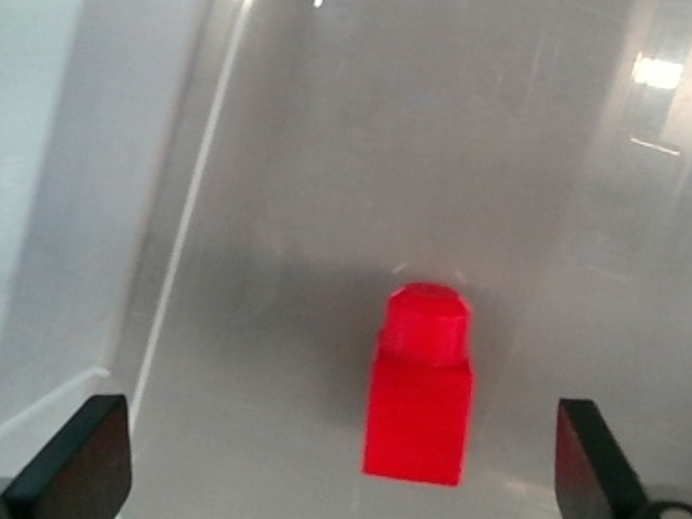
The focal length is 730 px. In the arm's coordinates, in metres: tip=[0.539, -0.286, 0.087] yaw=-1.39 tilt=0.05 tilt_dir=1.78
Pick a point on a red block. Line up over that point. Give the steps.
Red block: pixel (422, 379)
Going straight down, the gripper lands at: (371, 321)
Offset right in the image ~ 0.017 m
Offset up in the image ~ -0.007 m
Image right, in the arm's axes = (cos(yaw), sin(yaw)) = (cos(-1.39), sin(-1.39)) = (0.180, -0.984)
Image up, in the arm's axes = (-sin(yaw), cos(yaw)) = (0.984, 0.180)
Move = offset right * image right + offset up * image up = 0.017 * (0.180, -0.984) + (-0.007) * (0.984, 0.180) = (-0.004, -0.018) m
New position = tip + move = (0.539, -0.286) + (-0.004, -0.018) = (0.535, -0.304) m
Length of the move = sqrt((-0.004)**2 + (-0.018)**2) = 0.018 m
Lined up before the move (within 0.02 m)? 0.018 < 0.02, so yes
